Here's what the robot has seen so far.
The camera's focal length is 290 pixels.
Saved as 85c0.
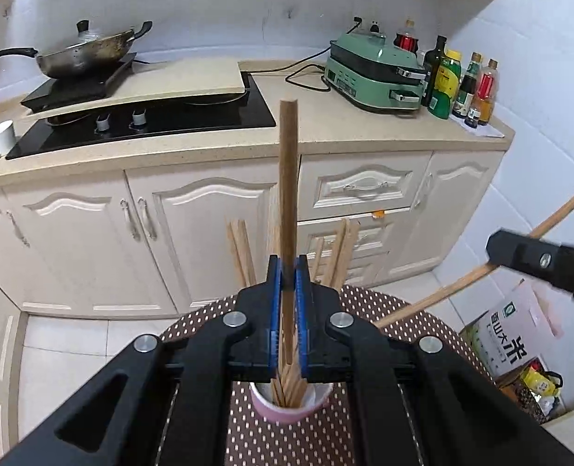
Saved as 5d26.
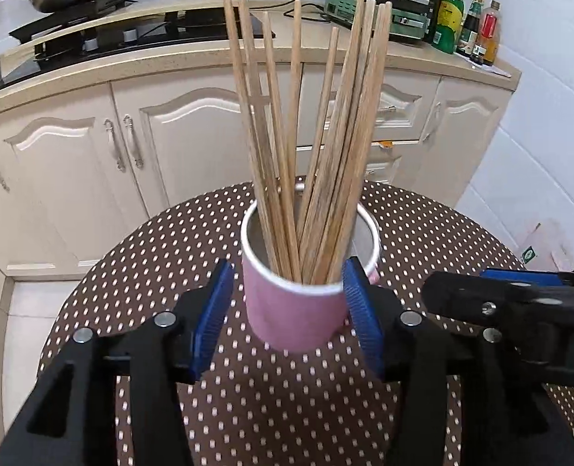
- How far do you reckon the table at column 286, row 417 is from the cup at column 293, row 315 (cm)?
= 9.3
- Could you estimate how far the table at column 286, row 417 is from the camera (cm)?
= 18.1
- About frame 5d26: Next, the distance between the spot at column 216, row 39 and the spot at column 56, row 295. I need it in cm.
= 105.7
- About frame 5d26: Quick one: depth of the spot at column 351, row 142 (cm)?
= 16.5
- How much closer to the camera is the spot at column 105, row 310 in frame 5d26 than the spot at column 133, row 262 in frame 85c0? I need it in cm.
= 52.8
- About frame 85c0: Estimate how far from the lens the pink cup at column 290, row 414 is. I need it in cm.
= 22.9
